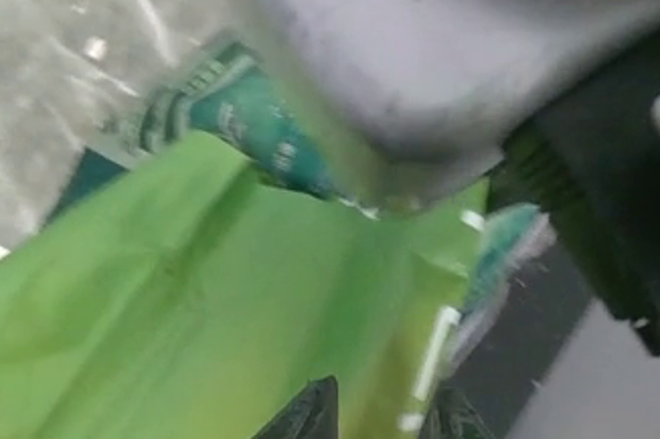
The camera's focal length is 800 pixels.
how far in front of the tool tip is the green bag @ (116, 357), along the approach
[m] Leave out the unit.
0.03
Where is the green bag left-right relative to the gripper fingers, and how far, in m? Leave out the unit. Count right as positive.
-0.07
